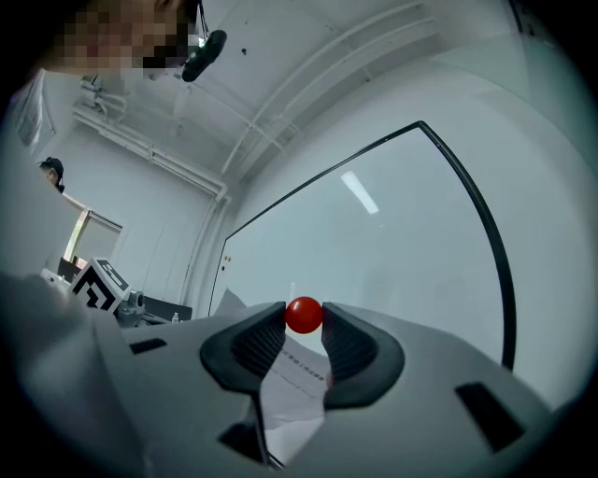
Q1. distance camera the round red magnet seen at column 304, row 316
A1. 9.7 centimetres

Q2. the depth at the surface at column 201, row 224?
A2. 187.2 centimetres

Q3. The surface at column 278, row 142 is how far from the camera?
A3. 192.2 centimetres

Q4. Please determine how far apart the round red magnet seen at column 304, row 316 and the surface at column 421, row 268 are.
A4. 17.6 centimetres

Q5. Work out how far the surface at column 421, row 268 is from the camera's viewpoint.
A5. 15.8 centimetres

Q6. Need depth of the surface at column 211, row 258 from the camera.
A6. 186.1 centimetres

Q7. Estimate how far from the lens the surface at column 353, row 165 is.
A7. 32.1 centimetres

